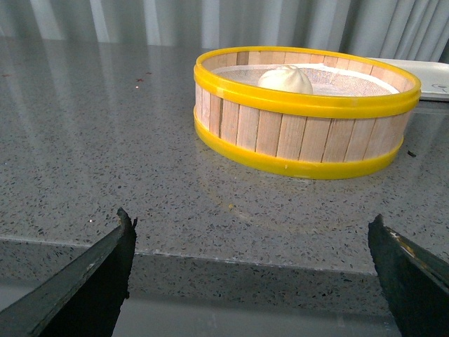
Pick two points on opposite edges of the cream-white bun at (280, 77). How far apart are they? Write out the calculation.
True size ~ 4.8 cm
Edge pixels: (262, 76), (309, 80)
Size in the image = sqrt((309 - 262)**2 + (80 - 76)**2) = 47 px
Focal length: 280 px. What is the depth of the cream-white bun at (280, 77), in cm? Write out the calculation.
Depth = focal length * true size / size in the image = 280 * 4.8 / 47 = 28.6 cm
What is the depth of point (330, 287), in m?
0.16
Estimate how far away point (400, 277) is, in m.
0.08
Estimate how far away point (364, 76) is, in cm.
34.0
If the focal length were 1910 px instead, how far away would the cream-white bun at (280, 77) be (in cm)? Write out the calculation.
Depth = focal length * true size / size in the image = 1910 * 4.8 / 47 = 195.1 cm
